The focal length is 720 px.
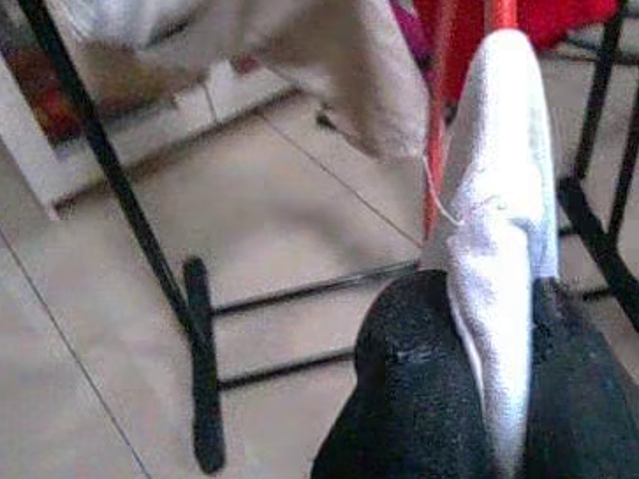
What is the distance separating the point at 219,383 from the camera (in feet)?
3.324

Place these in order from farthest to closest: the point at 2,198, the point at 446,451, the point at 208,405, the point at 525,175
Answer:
the point at 2,198, the point at 208,405, the point at 525,175, the point at 446,451

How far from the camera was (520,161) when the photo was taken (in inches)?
3.25

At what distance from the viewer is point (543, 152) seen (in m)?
0.092

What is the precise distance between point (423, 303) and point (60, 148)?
125.9cm

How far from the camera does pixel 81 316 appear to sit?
1.151 meters

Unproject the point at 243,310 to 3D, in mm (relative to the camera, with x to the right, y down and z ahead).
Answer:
(-111, 109, 1106)

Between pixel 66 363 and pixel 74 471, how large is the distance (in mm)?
176

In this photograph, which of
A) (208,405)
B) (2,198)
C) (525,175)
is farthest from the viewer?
(2,198)

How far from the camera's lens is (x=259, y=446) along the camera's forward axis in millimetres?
962

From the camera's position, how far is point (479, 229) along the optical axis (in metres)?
0.071

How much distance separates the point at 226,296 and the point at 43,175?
37.4 centimetres

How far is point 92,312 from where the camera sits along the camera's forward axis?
3.786 feet

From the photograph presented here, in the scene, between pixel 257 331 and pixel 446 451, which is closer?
pixel 446 451

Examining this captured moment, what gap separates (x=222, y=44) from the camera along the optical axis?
64.8 centimetres

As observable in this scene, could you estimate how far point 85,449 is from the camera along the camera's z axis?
3.255 feet

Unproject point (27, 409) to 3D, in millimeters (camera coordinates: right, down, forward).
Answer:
(-400, 237, 1045)

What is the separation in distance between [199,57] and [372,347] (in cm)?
60.2

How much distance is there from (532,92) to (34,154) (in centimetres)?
122.0

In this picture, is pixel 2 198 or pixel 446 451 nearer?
pixel 446 451

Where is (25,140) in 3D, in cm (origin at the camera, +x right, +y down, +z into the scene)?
(-45.6, -15.5, 119.1)

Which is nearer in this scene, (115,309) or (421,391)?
(421,391)

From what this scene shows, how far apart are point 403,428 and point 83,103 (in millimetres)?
731
